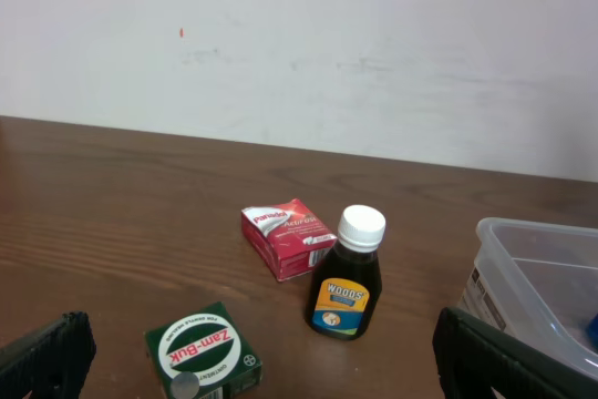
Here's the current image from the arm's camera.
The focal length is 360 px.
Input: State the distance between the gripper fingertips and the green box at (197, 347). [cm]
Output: 17.1 centimetres
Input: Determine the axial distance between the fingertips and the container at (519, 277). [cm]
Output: 10.6 centimetres
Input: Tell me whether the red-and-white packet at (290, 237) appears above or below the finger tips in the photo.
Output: above
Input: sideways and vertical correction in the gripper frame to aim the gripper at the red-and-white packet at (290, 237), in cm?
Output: right by 3.4 centimetres and down by 11.0 centimetres
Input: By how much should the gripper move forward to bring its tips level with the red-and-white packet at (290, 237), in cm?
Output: 22.1 centimetres
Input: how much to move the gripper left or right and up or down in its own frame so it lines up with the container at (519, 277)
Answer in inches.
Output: right by 6.4 inches and down by 2.6 inches
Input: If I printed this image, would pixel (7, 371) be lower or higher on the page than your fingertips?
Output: lower
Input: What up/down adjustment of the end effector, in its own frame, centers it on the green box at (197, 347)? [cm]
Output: down by 12.7 centimetres
